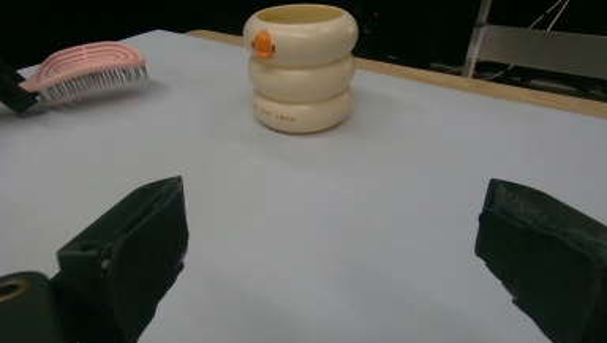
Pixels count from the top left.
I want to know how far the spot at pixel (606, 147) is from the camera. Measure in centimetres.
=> Approximately 29.8 cm.
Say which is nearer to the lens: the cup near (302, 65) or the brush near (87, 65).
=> Looks like the cup.
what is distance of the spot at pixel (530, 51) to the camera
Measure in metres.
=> The camera is 1.463 m from the spot at pixel (530, 51).
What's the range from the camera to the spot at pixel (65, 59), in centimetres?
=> 38.9 cm from the camera.
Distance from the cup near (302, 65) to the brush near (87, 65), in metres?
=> Around 0.255 m, point to point.
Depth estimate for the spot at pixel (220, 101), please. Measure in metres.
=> I'd say 0.392 m.
